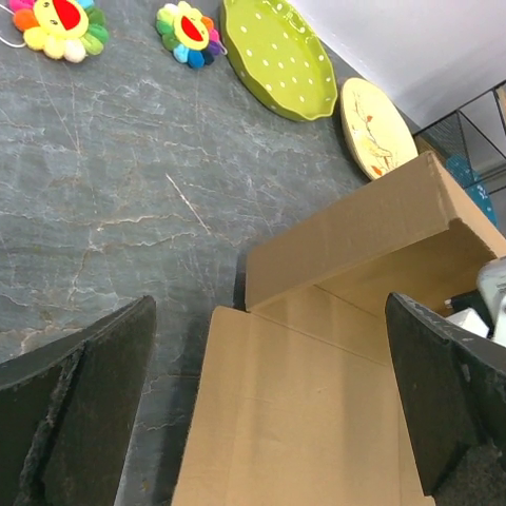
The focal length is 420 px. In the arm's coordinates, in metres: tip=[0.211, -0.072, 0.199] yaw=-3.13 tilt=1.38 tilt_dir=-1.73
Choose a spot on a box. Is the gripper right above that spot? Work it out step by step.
Box: at (297, 424)
Where the gripper would land: (87, 372)
Error right in the image ≈ 0.177 m
Error up in the image ≈ -0.030 m
Image right, in the arm's axes = (cos(yaw), sin(yaw)) = (cos(-3.13), sin(-3.13)) = (-1.000, -0.012)
Image up, in the arm's axes = (-sin(yaw), cos(yaw)) = (0.012, -1.000)
Move = error right · image right + error up · image up = 0.177 · (-1.000, -0.012) + (-0.030) · (0.012, -1.000) = (-0.177, 0.028) m
New position = tip + move = (0.211, -0.072) + (-0.177, 0.028) = (0.034, -0.044) m
Length of the move = √((-0.177)² + 0.028²) = 0.179 m
Lined up (within 0.02 m)? 0.179 ≥ 0.02, so no
